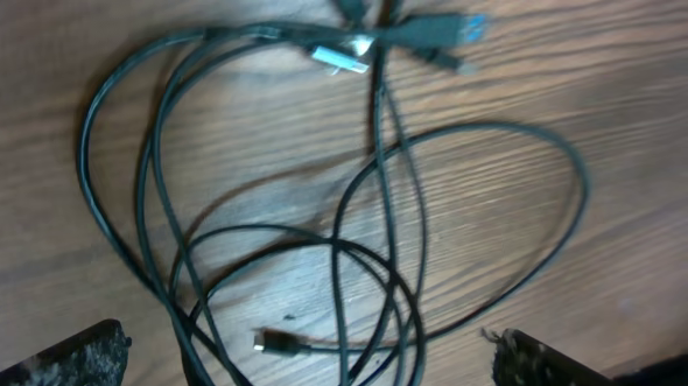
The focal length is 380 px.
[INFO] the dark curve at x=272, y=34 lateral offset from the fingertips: Left by 1.9 centimeters
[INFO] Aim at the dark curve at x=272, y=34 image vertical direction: Up
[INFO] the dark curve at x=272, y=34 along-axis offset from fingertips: 11.6 centimeters
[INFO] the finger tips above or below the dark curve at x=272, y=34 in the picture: Below
